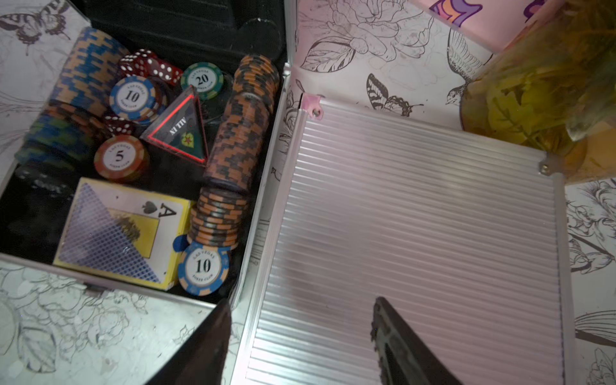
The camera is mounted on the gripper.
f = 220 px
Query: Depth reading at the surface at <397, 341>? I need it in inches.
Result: 2.9in
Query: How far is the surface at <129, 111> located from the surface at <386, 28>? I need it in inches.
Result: 11.7in
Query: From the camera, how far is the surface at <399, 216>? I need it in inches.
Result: 6.1in
